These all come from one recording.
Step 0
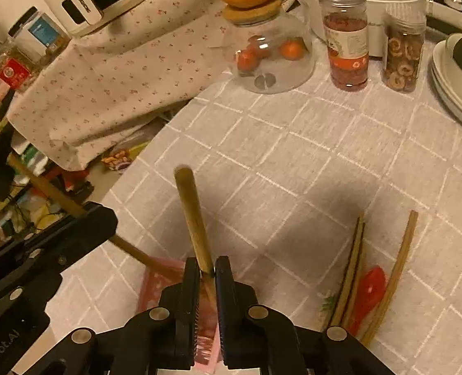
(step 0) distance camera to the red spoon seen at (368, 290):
200 mm.
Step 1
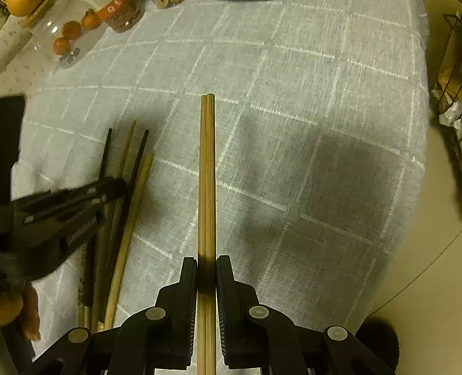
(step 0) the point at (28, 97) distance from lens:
460 mm.
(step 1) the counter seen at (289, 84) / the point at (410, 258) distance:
360 mm.
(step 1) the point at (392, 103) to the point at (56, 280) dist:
397 mm.
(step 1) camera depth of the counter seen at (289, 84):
202 mm.
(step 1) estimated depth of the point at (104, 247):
221 mm.
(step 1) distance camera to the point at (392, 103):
168 mm.
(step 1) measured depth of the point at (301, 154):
186 mm.
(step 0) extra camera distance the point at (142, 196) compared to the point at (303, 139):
50 mm.
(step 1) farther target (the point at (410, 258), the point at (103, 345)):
The point at (410, 258).
